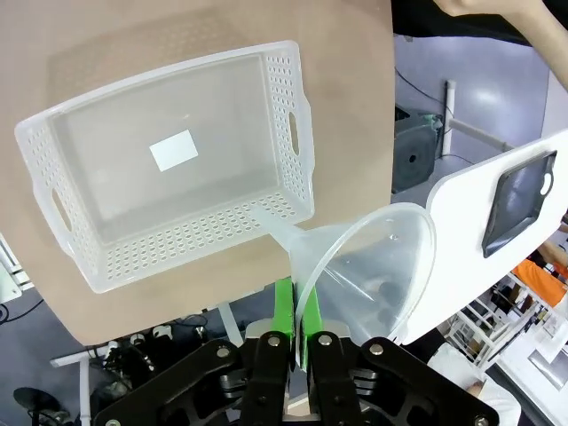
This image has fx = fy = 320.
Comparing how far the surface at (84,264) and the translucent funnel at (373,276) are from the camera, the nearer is the translucent funnel at (373,276).
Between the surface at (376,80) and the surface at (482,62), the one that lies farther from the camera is the surface at (482,62).
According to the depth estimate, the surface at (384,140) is 493 millimeters from the camera.
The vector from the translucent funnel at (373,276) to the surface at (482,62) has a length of 2211 millimeters.
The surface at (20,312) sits 1173 millimeters from the camera.
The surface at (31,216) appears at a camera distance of 315 millimeters.
